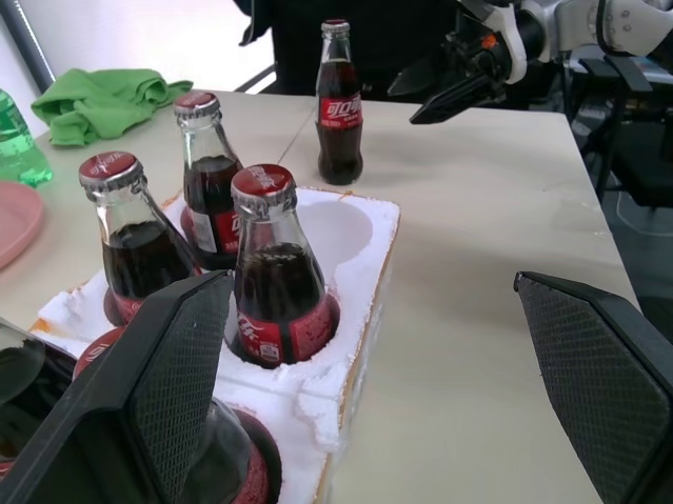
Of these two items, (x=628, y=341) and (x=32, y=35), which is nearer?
(x=628, y=341)

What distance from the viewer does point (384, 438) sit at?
28.2cm

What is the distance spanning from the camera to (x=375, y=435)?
0.284m

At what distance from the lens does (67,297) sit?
0.250 meters

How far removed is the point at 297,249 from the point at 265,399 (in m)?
0.075

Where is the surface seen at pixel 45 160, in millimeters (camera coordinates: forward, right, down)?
(570, -400, -126)

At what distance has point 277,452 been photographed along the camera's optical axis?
0.607 ft

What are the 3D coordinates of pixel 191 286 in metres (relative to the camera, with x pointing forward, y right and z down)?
(0.084, -0.029, 0.007)

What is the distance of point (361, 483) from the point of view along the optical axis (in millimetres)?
262

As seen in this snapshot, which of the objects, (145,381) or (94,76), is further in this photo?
(94,76)

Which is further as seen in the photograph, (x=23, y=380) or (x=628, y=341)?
(x=23, y=380)

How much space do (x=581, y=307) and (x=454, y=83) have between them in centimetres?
37.3

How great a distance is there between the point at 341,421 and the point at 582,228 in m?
0.378

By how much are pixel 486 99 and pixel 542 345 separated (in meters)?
0.355

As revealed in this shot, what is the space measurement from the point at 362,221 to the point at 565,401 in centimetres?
23.3

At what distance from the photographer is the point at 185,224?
307 mm

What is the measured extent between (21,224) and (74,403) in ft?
1.750

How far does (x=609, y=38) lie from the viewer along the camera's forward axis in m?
0.359

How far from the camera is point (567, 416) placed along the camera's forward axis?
8.1cm

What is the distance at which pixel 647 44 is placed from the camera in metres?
0.344

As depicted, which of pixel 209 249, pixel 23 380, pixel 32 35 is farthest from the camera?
pixel 32 35

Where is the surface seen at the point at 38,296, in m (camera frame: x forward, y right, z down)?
(0.398, -0.286, 0.043)

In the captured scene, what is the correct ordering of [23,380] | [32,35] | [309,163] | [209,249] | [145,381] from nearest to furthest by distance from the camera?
[145,381], [23,380], [209,249], [309,163], [32,35]
